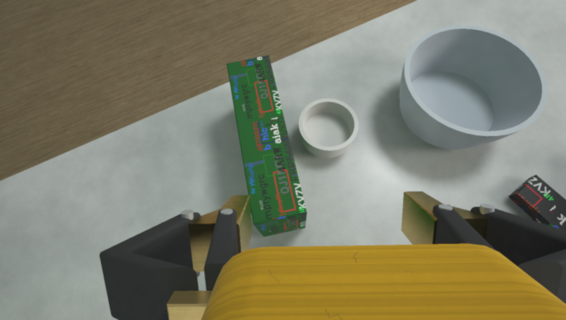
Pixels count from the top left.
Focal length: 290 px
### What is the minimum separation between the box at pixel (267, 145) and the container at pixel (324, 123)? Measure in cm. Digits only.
1.3

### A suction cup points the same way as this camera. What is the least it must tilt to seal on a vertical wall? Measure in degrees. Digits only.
68

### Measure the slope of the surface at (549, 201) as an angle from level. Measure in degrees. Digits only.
0

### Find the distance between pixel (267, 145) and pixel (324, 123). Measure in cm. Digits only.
8.4

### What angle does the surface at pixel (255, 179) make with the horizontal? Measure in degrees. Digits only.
0

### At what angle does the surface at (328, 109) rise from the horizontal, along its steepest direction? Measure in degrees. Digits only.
83

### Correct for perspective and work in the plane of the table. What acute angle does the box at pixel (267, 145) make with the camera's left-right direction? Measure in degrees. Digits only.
78

